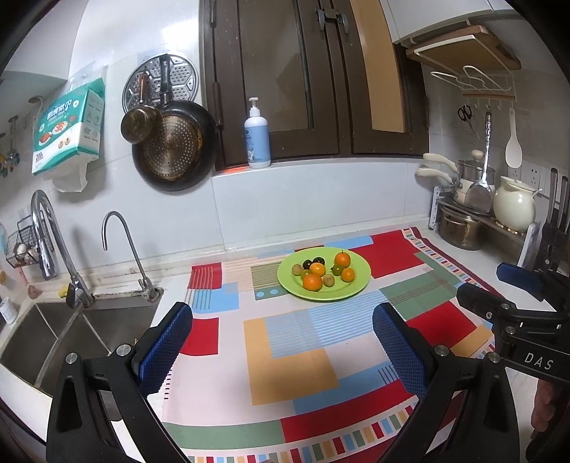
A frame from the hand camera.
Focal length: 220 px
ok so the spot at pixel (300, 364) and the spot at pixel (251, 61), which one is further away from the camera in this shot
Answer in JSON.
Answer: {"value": "spot at pixel (251, 61)"}
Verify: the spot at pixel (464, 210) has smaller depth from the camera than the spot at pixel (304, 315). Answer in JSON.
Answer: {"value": false}
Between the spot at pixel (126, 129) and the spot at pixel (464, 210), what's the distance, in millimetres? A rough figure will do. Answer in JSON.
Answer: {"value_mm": 901}
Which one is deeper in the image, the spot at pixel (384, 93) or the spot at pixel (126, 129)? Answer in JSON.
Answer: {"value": "spot at pixel (384, 93)"}
